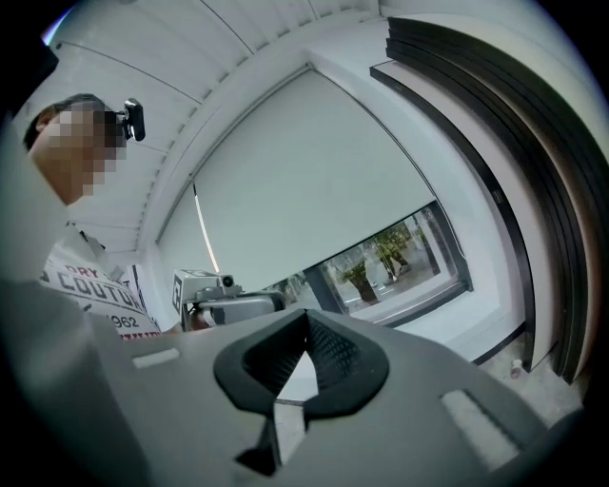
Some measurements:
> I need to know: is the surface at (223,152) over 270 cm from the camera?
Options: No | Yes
No
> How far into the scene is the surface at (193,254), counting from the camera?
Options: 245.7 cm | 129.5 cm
129.5 cm
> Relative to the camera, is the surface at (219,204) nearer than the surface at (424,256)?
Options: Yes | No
No
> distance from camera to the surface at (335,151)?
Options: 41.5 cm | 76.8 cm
76.8 cm
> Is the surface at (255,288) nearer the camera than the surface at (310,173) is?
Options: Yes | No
No
